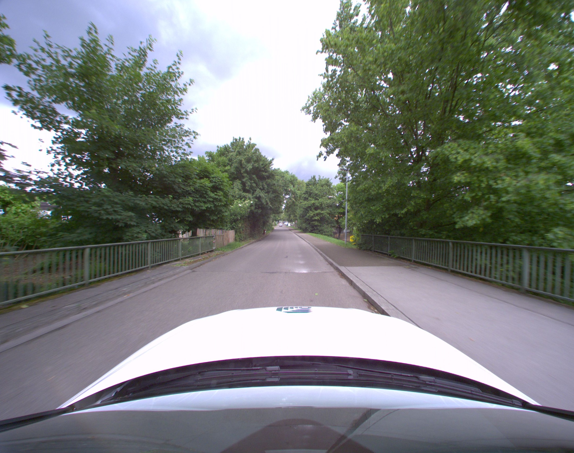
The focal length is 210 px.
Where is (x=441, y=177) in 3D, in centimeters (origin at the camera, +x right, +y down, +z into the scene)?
(553, -174, 787)

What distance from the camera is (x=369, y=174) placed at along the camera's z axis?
9730 mm

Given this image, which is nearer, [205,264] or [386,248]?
[205,264]

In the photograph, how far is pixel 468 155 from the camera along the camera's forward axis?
5604 mm

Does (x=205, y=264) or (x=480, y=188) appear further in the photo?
(x=205, y=264)

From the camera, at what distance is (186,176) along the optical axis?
10277 millimetres

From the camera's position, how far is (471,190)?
5.71m

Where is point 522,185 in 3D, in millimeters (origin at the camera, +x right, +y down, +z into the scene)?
(4759, -808, 4419)

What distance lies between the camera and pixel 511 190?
15.3 ft

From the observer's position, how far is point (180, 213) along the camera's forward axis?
35.6ft

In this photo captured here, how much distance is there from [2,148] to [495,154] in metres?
10.6

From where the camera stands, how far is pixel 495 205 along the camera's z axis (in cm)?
513

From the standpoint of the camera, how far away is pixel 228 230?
18088mm

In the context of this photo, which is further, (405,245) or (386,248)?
(386,248)

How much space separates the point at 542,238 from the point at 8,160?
11121 mm

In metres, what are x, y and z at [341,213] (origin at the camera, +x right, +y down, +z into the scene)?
(12.39, -2.85, 52.66)

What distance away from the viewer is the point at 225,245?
16.0m

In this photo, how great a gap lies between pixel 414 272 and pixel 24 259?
8.98m

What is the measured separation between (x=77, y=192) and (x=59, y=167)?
1652mm

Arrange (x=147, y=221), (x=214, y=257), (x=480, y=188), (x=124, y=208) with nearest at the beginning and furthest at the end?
(x=480, y=188)
(x=124, y=208)
(x=147, y=221)
(x=214, y=257)

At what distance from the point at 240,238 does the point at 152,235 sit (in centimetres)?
1010

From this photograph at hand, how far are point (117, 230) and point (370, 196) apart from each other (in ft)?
36.3

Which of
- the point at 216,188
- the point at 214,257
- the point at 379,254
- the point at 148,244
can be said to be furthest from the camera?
the point at 216,188
